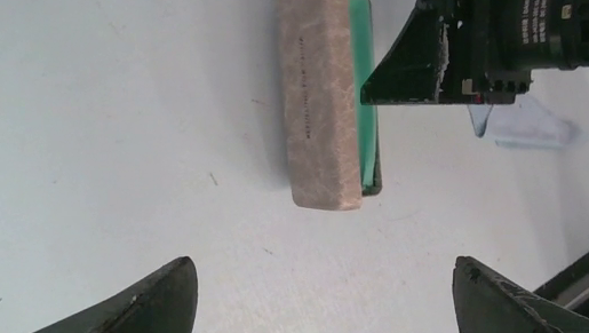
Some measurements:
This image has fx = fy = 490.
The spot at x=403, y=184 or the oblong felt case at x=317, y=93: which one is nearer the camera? The oblong felt case at x=317, y=93
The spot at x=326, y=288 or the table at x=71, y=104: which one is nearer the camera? The table at x=71, y=104
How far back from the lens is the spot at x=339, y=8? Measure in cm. 31 cm
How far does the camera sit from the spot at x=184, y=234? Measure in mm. 354 mm
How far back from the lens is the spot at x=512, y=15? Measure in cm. 29 cm
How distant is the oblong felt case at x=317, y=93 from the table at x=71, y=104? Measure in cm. 16 cm
